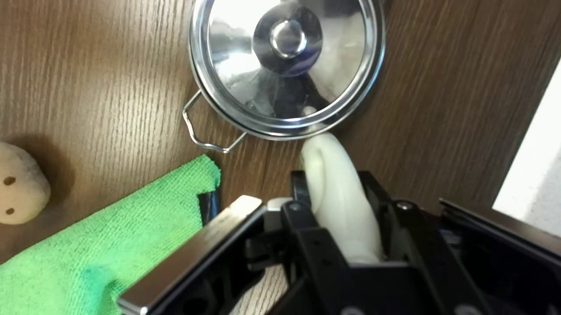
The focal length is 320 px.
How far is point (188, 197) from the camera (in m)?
0.21
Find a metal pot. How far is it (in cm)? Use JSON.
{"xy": [287, 56], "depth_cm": 16.5}
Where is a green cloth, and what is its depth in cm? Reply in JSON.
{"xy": [69, 276], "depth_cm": 20.4}
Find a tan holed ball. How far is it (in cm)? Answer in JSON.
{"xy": [24, 184], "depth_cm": 19.2}
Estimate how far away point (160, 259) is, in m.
0.23
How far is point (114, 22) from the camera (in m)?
0.19
